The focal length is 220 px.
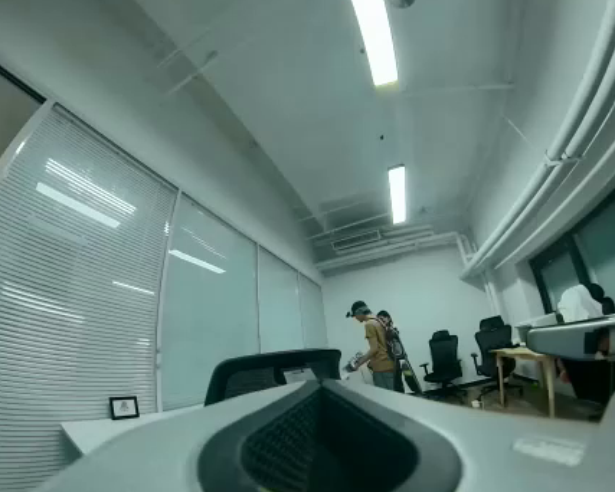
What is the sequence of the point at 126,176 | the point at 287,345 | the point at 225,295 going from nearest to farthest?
the point at 126,176 < the point at 225,295 < the point at 287,345

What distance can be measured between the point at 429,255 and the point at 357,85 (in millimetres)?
2942

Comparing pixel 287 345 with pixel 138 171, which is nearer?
pixel 138 171

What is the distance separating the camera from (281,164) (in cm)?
266.1

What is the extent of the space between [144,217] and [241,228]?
1.015 meters

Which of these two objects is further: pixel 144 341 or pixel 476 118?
pixel 476 118

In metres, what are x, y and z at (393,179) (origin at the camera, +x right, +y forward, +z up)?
(0.932, 2.272, 0.748)

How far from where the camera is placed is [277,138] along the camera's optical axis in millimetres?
2338

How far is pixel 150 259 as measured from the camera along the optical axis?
1191 millimetres

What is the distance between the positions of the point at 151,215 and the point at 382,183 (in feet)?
9.529

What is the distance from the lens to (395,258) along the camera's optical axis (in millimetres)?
3798

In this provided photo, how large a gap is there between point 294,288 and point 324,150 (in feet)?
6.044

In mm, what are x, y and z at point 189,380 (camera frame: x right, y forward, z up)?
(-780, 1140, -853)

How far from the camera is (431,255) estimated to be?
3569mm

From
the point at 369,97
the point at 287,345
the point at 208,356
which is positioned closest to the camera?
the point at 208,356

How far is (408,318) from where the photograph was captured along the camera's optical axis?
10.759 ft

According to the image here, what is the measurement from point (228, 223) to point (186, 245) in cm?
56.4

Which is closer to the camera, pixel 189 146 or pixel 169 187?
pixel 169 187

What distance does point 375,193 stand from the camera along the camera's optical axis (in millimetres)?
3299

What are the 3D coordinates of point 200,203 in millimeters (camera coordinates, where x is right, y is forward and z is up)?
(-888, 1730, 373)

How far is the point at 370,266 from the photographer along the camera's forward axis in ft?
12.812

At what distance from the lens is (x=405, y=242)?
3469 mm

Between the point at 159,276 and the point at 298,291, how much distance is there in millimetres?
2088
